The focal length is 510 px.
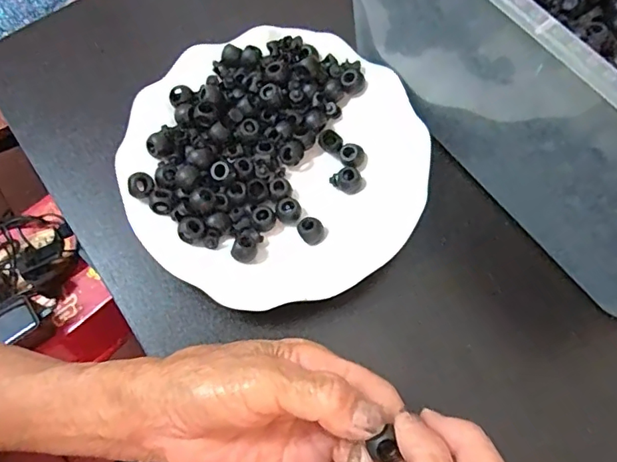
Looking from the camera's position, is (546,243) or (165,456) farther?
(546,243)

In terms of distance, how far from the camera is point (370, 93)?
33.8cm

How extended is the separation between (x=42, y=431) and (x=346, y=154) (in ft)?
0.764

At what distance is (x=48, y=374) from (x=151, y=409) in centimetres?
7.6

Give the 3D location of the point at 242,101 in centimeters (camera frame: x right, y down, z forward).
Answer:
(-4.2, -8.2, 32.2)

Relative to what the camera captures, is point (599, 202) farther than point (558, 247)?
No

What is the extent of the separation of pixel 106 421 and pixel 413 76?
0.268 metres

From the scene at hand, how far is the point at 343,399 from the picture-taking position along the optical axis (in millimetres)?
215

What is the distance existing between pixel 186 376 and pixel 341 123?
0.634 ft

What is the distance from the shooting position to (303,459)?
0.819 feet

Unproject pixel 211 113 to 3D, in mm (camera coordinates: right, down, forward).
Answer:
(-60, -72, 313)

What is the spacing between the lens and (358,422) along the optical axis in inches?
8.45

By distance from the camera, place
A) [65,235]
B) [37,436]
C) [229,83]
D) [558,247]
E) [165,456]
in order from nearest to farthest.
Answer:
[165,456] < [37,436] < [558,247] < [229,83] < [65,235]

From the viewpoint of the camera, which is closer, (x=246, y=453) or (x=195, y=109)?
(x=246, y=453)

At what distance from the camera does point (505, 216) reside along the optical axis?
32.5cm

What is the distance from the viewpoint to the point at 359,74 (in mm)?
330

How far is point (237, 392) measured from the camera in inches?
8.58

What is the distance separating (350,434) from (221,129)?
193 mm

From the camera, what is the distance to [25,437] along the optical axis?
0.268 meters

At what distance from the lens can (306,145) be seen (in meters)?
0.327

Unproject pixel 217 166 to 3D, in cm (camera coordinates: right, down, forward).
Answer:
(-5.5, -3.8, 30.3)

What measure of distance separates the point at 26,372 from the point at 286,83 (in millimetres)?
229

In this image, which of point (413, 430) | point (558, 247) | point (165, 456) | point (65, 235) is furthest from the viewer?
point (65, 235)
